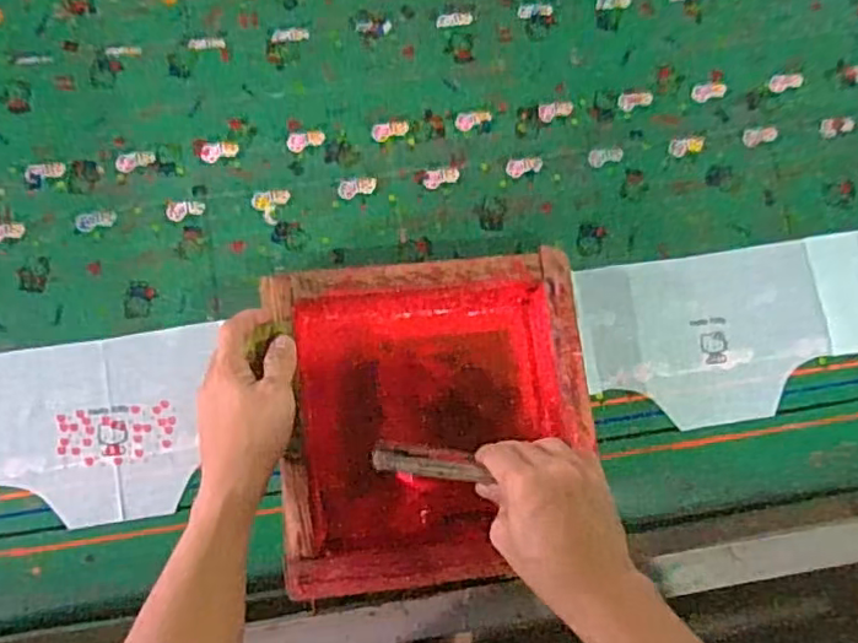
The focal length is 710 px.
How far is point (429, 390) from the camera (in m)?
0.557
